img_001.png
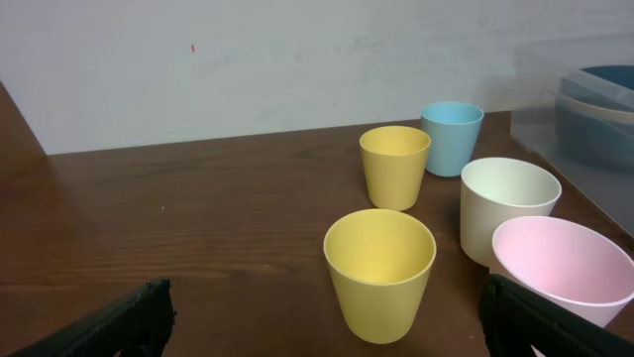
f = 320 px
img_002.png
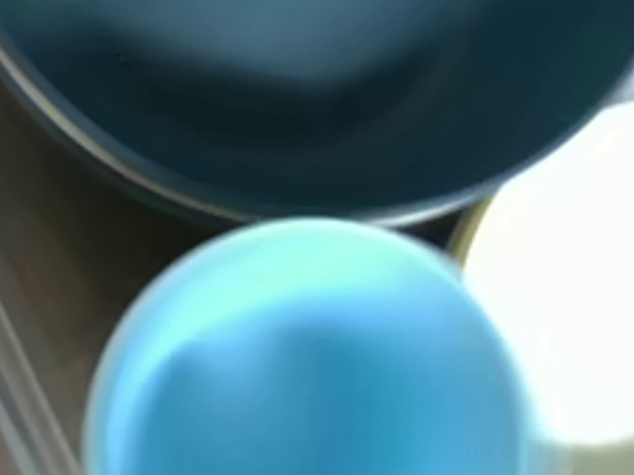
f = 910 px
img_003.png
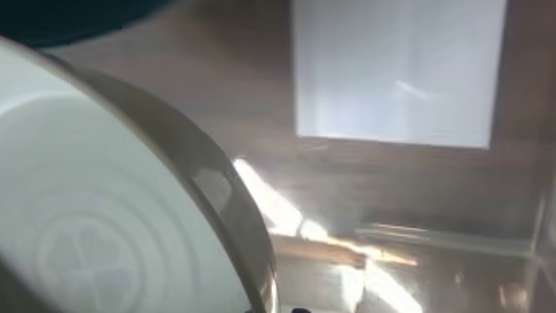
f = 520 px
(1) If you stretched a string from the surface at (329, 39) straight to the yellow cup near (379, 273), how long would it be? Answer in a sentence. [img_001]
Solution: The straight-line distance between the surface at (329, 39) and the yellow cup near (379, 273) is 15.7 inches.
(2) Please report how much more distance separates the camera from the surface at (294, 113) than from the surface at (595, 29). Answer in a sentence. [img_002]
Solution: The surface at (294, 113) is farther from the camera than the surface at (595, 29) by 1.4 inches.
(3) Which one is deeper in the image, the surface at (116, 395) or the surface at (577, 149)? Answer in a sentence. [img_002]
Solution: Of the surface at (577, 149) and the surface at (116, 395), the more distant from the viewpoint is the surface at (577, 149).
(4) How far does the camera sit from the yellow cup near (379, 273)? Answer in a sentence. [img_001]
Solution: The camera is separated from the yellow cup near (379, 273) by 11.0 inches.
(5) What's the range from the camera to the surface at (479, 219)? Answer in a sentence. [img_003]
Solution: Relative to the camera, the surface at (479, 219) sits at a depth of 8.1 inches.
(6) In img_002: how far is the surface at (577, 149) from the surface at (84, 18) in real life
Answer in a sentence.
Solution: The 3D distance between the surface at (84, 18) and the surface at (577, 149) comes to 5.3 inches.
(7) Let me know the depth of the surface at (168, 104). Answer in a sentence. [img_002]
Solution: Relative to the camera, the surface at (168, 104) sits at a depth of 9.9 inches.
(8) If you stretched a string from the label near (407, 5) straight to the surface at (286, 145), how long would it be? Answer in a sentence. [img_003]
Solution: Going straight from the label near (407, 5) to the surface at (286, 145) covers 2.8 inches.
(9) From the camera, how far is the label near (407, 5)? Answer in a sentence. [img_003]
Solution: The distance from the camera to the label near (407, 5) comes out to 7.1 inches.
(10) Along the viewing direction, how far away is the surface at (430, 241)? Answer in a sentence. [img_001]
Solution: The surface at (430, 241) appears at a camera distance of 8.8 inches.
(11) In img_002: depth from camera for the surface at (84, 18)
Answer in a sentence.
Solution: The distance from the camera to the surface at (84, 18) comes out to 9.5 inches.
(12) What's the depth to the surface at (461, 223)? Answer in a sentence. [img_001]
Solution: The surface at (461, 223) has a depth from the camera of 12.2 inches.
